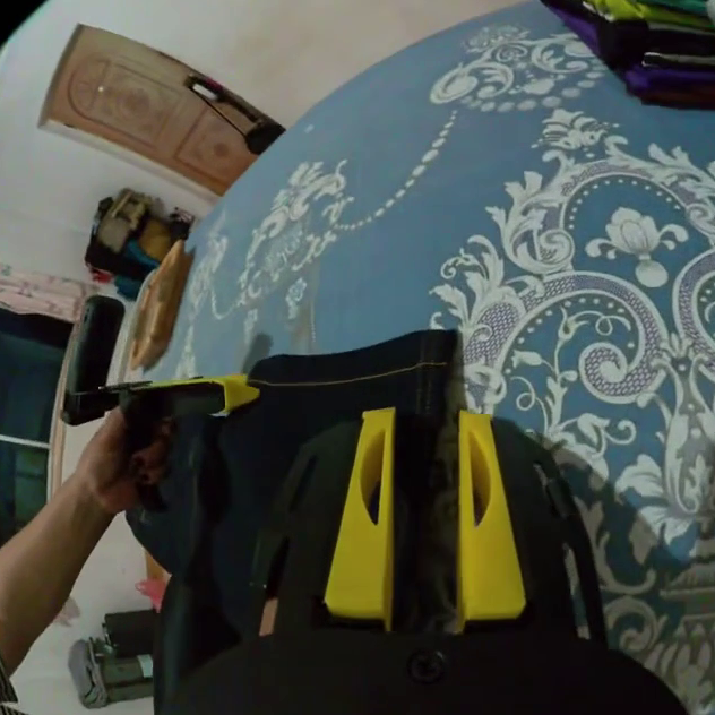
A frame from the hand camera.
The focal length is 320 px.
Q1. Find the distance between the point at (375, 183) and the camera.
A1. approx. 33.5 centimeters

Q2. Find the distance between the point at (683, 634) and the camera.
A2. approx. 5.1 centimeters

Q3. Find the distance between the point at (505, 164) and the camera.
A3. approx. 22.0 centimeters

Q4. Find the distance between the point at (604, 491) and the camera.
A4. approx. 10.8 centimeters

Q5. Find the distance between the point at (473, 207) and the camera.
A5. approx. 22.6 centimeters

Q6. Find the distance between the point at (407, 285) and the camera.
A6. approx. 24.6 centimeters

